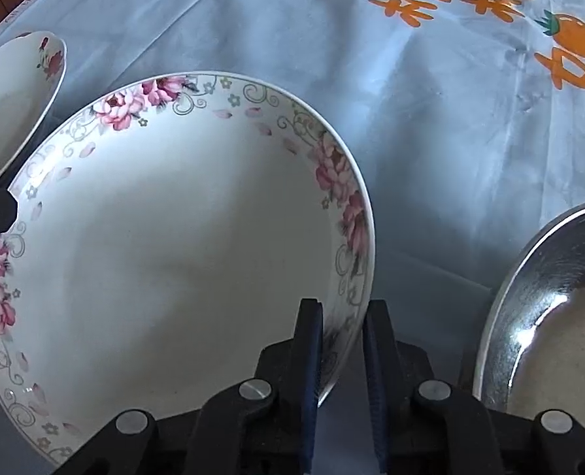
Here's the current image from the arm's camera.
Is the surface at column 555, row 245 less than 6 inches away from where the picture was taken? Yes
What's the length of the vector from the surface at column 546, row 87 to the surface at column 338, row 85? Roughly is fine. 5 inches
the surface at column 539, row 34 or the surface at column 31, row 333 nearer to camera The surface at column 31, row 333
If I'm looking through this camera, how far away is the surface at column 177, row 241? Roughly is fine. 7 inches
